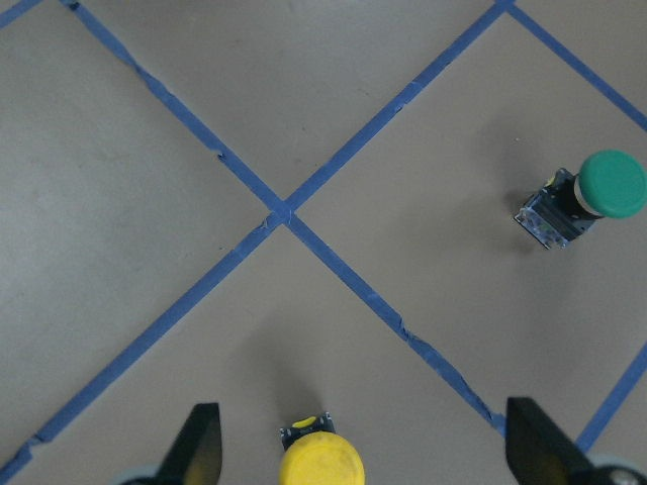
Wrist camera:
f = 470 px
What's the camera's distance to the spot at pixel x=623, y=333 (centimeters)?
31.1 centimetres.

Let me know the depth of the spot at pixel x=352, y=434. Give it in centimeters.
28.5 centimetres.

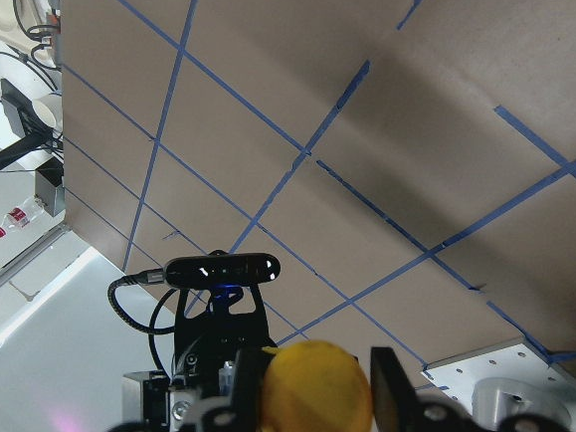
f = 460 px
What's the camera's distance to the spot at pixel x=425, y=47 (centimeters)?
48.8 centimetres.

Let me know the depth of the spot at pixel x=511, y=165. Give it in centimeters.
52.7 centimetres.

